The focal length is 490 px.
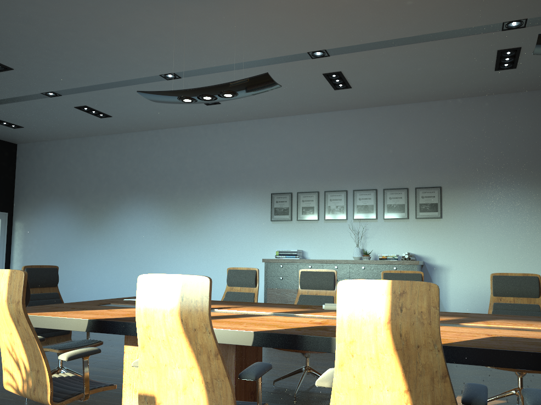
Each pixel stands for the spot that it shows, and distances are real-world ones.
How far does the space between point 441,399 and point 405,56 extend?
4.99m

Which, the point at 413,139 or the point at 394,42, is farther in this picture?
the point at 413,139

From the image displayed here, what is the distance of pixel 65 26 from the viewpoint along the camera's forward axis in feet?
17.7

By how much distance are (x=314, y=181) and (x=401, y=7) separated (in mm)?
3691

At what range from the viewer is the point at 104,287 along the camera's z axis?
31.3 feet

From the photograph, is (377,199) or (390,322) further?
(377,199)

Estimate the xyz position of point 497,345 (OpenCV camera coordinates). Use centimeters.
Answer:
(110, 70, 233)

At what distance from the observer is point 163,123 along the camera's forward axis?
908 centimetres

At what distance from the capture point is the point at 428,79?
6717mm

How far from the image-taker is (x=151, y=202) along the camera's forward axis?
368 inches

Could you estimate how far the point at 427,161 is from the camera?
24.7ft

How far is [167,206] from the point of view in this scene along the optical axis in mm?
9210

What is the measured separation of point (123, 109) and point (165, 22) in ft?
11.0

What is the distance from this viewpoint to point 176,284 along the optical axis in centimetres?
223

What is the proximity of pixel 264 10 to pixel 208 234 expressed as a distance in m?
4.70

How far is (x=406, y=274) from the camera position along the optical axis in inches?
183

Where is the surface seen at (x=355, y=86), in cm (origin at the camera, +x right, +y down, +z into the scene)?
(123, -166, 705)

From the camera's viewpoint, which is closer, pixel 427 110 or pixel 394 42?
pixel 394 42

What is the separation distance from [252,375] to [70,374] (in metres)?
1.58

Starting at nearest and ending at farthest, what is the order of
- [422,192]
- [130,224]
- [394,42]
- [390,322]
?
[390,322] < [394,42] < [422,192] < [130,224]

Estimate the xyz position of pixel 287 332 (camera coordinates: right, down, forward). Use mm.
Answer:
(96, 722, 2672)

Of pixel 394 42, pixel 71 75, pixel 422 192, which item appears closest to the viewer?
pixel 394 42

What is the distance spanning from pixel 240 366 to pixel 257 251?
4.95m
